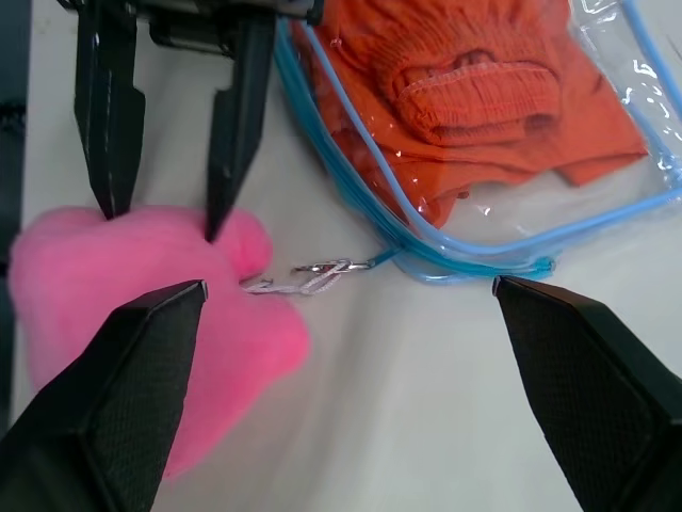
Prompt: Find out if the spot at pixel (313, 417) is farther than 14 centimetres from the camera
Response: yes

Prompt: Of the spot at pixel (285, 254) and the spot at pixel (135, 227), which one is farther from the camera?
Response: spot at pixel (285, 254)

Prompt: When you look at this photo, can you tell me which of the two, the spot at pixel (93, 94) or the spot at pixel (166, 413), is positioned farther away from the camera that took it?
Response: spot at pixel (93, 94)

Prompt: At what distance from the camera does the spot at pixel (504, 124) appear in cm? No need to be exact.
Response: 20

